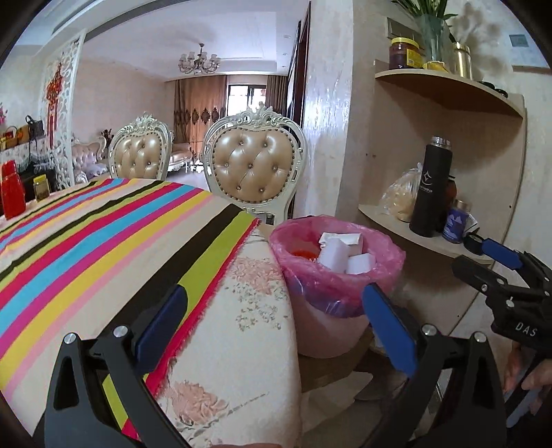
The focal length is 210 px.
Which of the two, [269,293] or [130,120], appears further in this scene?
[130,120]

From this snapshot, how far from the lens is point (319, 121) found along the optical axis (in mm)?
847

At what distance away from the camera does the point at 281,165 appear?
102.7cm

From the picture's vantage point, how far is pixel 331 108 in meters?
0.650

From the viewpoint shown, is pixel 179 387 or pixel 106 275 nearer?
pixel 179 387

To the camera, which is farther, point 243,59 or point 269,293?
point 243,59

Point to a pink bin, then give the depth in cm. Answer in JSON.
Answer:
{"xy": [331, 324], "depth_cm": 30.1}

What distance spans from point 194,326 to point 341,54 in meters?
0.769

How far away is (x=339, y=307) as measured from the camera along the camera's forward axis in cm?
27.3

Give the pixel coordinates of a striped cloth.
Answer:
[86,241]

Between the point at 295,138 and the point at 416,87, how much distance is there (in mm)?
704

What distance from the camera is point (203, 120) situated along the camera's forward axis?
4.797 metres

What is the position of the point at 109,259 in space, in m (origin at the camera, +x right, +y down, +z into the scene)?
(-0.277, 0.054, 0.271)

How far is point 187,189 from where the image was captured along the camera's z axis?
654mm

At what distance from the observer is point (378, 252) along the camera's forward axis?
37.9 centimetres

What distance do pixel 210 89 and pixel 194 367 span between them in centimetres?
588.9

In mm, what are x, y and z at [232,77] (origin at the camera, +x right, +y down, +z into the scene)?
(-1128, -3810, 4354)

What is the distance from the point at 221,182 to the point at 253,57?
418.1 cm

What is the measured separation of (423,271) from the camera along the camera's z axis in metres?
0.596
